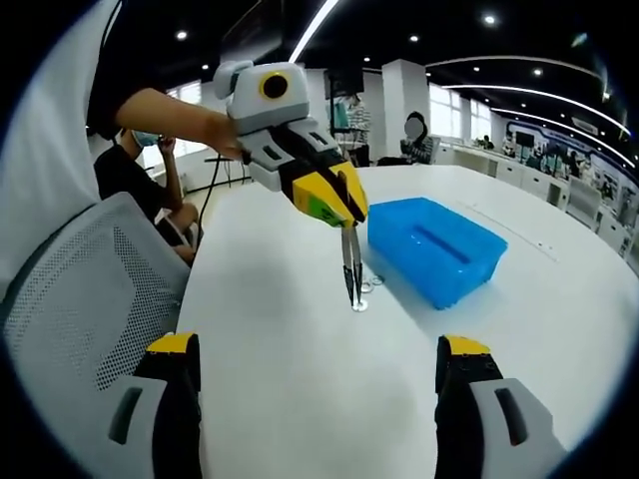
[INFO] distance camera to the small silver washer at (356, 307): 19.5 cm.
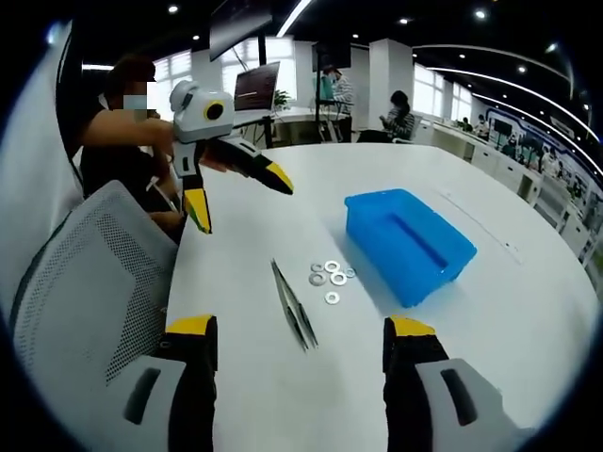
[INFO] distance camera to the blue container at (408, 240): 27.2 cm.
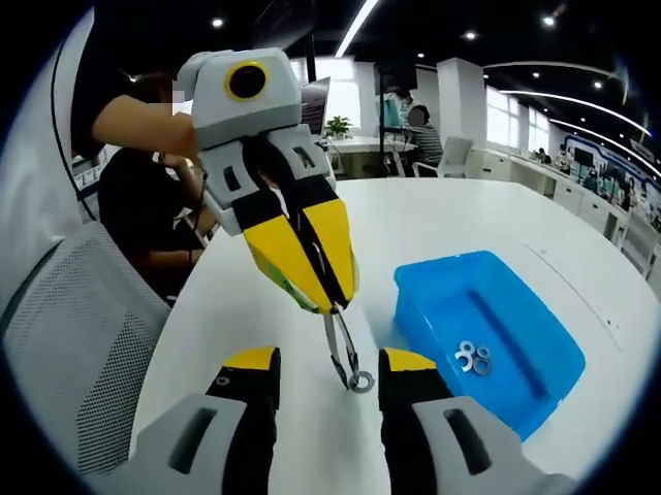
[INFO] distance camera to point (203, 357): 16.2 cm.
